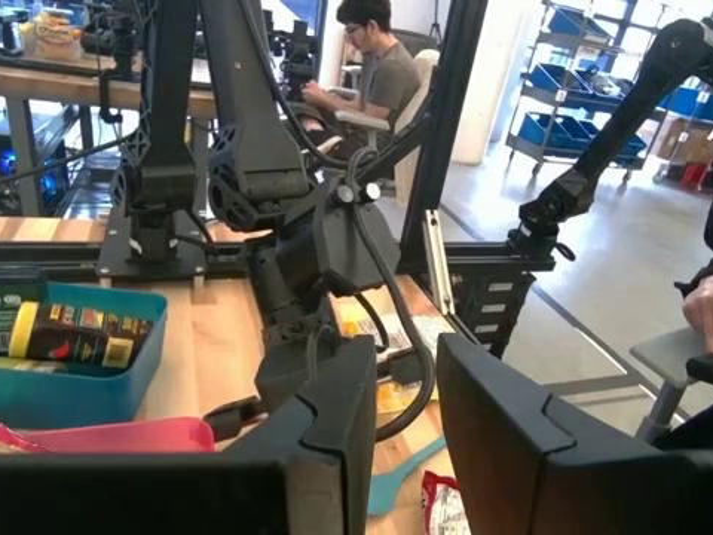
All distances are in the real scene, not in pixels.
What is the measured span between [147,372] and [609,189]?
5260 millimetres

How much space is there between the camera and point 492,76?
383.9 centimetres

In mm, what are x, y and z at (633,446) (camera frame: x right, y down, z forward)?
(35, 23, 60)

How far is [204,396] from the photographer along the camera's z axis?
0.457 meters

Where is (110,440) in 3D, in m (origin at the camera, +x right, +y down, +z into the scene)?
(-0.174, 0.123, 0.342)

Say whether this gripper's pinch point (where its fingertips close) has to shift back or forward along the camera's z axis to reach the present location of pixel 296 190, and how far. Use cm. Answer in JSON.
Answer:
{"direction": "forward", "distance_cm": 26.3}

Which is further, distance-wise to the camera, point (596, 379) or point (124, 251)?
point (596, 379)

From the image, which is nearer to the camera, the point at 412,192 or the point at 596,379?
the point at 412,192

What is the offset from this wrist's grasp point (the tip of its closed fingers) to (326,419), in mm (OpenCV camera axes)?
(-17, 1, -43)

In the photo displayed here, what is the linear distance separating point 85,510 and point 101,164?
9.636ft

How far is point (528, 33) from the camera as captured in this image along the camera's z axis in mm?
4007

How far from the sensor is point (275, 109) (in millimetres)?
380

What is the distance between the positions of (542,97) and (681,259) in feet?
5.642

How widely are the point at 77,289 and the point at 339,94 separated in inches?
91.25

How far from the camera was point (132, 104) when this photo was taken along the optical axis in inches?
64.36

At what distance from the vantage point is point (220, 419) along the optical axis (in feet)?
1.184

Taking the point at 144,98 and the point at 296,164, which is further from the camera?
the point at 144,98

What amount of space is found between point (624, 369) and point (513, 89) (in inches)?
115.75

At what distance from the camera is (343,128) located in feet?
7.273

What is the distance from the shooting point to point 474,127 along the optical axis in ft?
13.083

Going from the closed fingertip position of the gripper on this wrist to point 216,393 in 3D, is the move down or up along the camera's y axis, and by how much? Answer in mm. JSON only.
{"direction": "down", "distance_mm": 100}

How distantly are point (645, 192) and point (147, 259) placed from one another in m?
5.459

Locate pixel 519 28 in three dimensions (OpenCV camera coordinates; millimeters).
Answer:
(1322, -1936, 3865)

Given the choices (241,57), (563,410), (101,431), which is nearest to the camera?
(563,410)

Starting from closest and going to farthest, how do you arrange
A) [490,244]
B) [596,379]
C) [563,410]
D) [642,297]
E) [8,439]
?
[563,410], [8,439], [490,244], [596,379], [642,297]

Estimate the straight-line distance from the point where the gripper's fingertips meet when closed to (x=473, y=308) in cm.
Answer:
72.1

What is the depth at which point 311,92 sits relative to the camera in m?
2.190
